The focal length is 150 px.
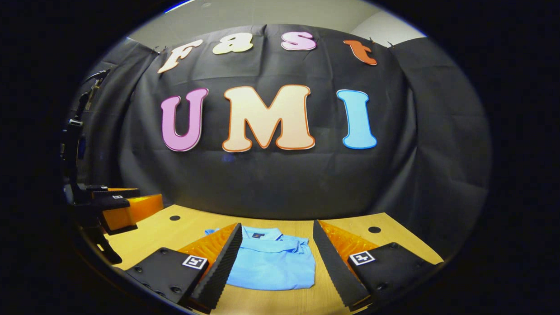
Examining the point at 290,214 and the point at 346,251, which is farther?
the point at 290,214

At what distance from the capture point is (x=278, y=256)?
0.32 m

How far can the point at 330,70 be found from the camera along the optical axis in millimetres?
560

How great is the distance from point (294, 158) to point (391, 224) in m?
0.55

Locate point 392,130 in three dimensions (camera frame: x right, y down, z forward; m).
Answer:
(0.568, -0.159, 0.550)

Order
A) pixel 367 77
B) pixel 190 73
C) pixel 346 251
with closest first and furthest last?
1. pixel 346 251
2. pixel 190 73
3. pixel 367 77

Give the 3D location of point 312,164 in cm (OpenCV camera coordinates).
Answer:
(12.8, 2.9, 54.7)

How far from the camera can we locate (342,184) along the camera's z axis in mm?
554

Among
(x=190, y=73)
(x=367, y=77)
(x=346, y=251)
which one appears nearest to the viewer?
(x=346, y=251)

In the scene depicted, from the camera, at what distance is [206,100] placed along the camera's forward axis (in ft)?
1.67

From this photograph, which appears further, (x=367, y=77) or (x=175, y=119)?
(x=367, y=77)

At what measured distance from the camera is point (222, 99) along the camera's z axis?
523 millimetres

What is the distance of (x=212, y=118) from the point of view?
1.711 ft

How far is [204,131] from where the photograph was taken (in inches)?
20.47

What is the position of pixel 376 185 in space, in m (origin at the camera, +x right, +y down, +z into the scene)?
(0.458, 0.144, 0.561)

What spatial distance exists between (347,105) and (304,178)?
409 millimetres

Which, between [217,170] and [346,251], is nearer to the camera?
[346,251]

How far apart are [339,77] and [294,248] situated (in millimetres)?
822

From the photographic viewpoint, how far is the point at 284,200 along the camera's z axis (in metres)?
0.56

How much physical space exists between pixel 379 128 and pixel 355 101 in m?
0.18

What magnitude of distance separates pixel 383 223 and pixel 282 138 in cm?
60.5

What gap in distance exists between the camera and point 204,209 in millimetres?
579

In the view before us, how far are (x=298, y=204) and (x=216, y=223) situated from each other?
0.36 meters
